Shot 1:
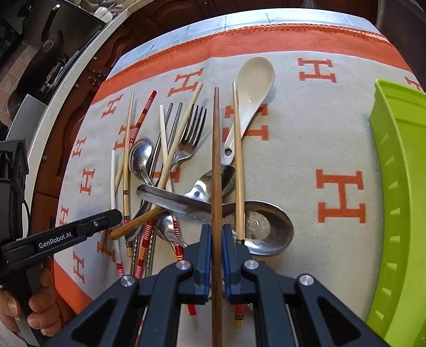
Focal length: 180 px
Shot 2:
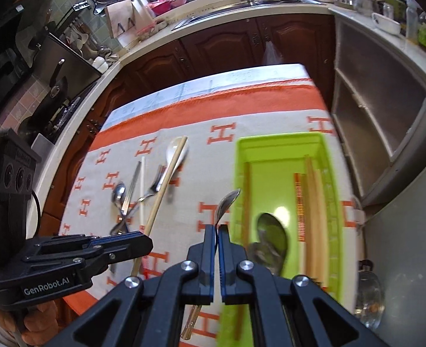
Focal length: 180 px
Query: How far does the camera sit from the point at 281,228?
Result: about 16.6 centimeters
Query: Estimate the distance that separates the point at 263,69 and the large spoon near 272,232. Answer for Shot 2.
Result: about 39.8 centimeters
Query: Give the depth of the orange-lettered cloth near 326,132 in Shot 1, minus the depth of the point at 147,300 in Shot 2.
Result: 7.9 centimeters
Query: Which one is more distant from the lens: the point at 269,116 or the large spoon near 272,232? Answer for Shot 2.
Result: the point at 269,116
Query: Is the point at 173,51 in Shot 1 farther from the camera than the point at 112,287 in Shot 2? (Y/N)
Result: Y
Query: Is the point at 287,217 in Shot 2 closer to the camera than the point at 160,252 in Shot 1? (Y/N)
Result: N
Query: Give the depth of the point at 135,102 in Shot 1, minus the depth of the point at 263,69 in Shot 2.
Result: -13.0 centimeters
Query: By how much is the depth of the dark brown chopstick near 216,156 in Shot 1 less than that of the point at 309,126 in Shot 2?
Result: 11.9 centimeters
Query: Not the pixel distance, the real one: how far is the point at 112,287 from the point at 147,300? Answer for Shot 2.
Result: about 26.7 centimeters
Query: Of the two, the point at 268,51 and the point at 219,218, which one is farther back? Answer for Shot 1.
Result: the point at 268,51
